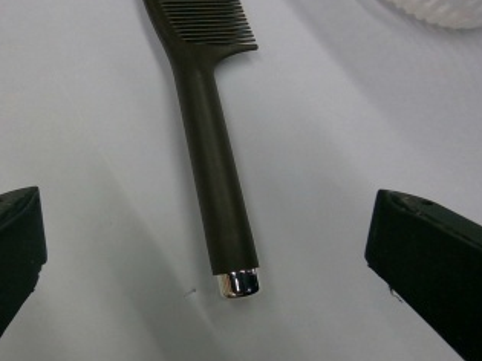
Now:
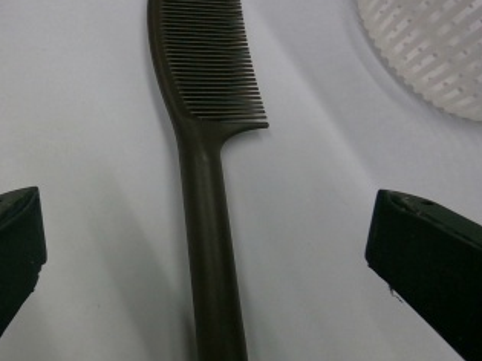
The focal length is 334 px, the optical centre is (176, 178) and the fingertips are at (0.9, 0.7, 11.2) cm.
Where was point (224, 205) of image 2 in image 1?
[223, 131]
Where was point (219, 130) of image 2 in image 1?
[211, 52]
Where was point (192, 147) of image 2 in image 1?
[186, 68]
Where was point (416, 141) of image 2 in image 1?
[402, 53]
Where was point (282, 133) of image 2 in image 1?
[271, 56]
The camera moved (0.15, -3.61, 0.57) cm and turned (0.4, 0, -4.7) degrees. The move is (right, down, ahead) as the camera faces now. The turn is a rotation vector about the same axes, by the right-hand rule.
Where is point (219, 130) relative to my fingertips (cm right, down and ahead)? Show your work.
Same point in image 1: (211, 52)
Lens distortion: small
Corrected for the turn = (211, 52) rotated by (-0.4, 0, 4.7) degrees = (221, 58)
Shift in y = 58 - 130 = -72 px
Pixels from centre = 58 - 178 = -120 px
Depth = (focal length * move down - pixels from centre * move ahead) / shift = (334 * (-3.61) - (-120) * 0.57) / (-72) = (-1205.74 - (-68.4)) / (-72) = -1137.34 / (-72) = 15.8 cm
Right of the camera = (x - centre x) * depth / focal length = (219 - 176) * 15.8 / 334 = 2.0 cm
Down from the camera = (y - centre y) * depth / focal length = (130 - 178) * 15.8 / 334 = -2.3 cm
Offset = (right, down, depth) - fingertips = (2.0, -2.3, 15.8) - (0.9, 0.7, 11.2) = (1.1, -3.0, 4.6) cm
Between the fingers? no
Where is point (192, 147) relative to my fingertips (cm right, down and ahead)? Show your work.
Same point in image 1: (186, 68)
Lens distortion: small
Corrected for the turn = (186, 68) rotated by (-0.4, 0, 4.7) degrees = (195, 72)
Shift in y = 72 - 147 = -75 px
Pixels from centre = 72 - 178 = -106 px
Depth = (focal length * move down - pixels from centre * move ahead) / shift = (334 * (-3.61) - (-106) * 0.57) / (-75) = (-1205.74 - (-60.42)) / (-75) = -1145.32 / (-75) = 15.3 cm
Right of the camera = (x - centre x) * depth / focal length = (192 - 176) * 15.3 / 334 = 0.7 cm
Down from the camera = (y - centre y) * depth / focal length = (147 - 178) * 15.3 / 334 = -1.4 cm
Offset = (right, down, depth) - fingertips = (0.7, -1.4, 15.3) - (0.9, 0.7, 11.2) = (-0.2, -2.1, 4.1) cm
Between the fingers? no
